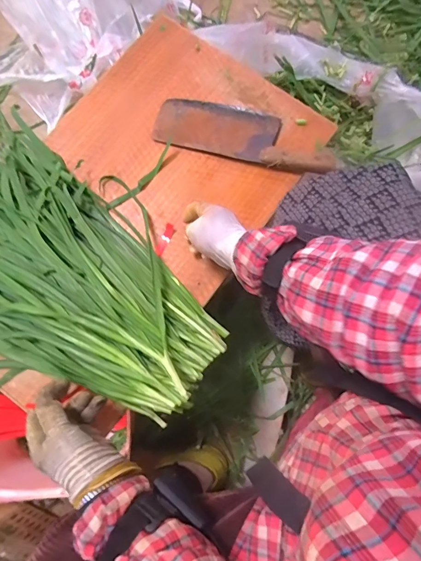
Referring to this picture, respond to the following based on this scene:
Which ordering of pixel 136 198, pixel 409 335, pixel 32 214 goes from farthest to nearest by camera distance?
1. pixel 136 198
2. pixel 32 214
3. pixel 409 335

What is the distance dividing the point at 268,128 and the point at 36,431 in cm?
52.1

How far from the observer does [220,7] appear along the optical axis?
1.018 meters

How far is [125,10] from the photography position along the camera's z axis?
35.77 inches

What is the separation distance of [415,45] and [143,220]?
3.059 feet

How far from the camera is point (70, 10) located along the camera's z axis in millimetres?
938

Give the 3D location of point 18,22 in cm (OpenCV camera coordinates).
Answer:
(-50.7, -68.1, 97.5)

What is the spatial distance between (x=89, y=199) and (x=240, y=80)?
315 mm

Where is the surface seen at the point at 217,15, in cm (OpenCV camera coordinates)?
(1.8, -73.2, 102.1)

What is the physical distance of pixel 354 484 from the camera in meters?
0.230

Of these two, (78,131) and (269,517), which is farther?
(78,131)

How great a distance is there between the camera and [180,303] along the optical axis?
1.616 feet

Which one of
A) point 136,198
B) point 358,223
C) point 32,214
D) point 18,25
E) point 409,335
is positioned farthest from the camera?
point 18,25

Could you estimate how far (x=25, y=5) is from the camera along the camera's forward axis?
2.909 ft

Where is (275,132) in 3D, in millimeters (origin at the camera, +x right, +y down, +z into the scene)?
(102, -231, 575)

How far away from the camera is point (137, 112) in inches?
23.17

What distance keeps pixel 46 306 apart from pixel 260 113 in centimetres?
43.7

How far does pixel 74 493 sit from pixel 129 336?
0.165 metres

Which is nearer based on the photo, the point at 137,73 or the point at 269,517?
the point at 269,517

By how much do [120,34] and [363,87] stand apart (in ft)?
1.943

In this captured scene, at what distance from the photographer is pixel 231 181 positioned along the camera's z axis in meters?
0.571

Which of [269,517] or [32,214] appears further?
[32,214]

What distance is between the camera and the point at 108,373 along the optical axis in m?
0.443
